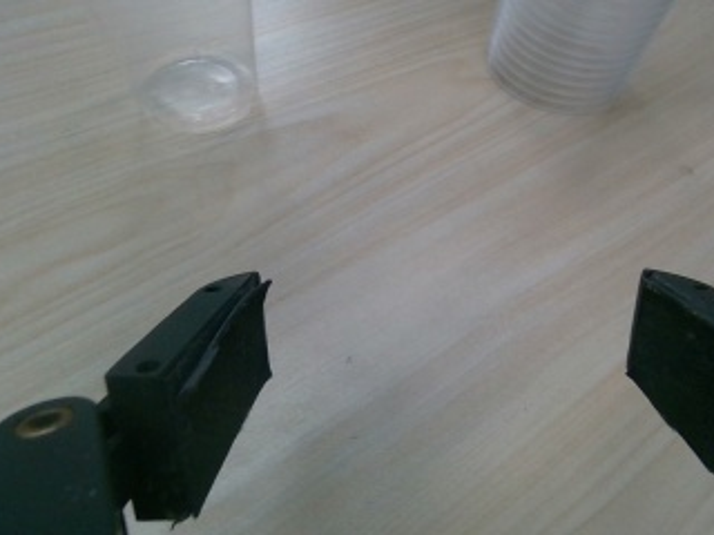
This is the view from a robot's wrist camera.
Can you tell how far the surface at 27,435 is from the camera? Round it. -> About 6cm.
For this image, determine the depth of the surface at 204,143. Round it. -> About 20cm.
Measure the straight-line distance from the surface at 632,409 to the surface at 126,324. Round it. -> About 17cm.
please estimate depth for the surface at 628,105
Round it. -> About 22cm.
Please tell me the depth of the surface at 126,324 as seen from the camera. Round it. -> About 16cm.
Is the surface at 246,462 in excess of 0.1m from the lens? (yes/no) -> Yes.
